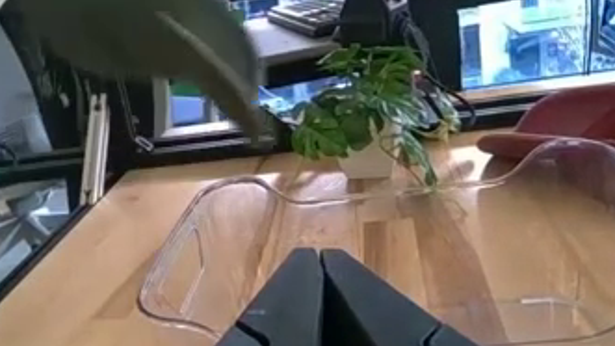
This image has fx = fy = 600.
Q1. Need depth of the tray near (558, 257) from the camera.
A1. 44.9 centimeters

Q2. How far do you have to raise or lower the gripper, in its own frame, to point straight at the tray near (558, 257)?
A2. 16.3 centimeters down

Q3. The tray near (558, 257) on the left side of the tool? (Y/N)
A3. N

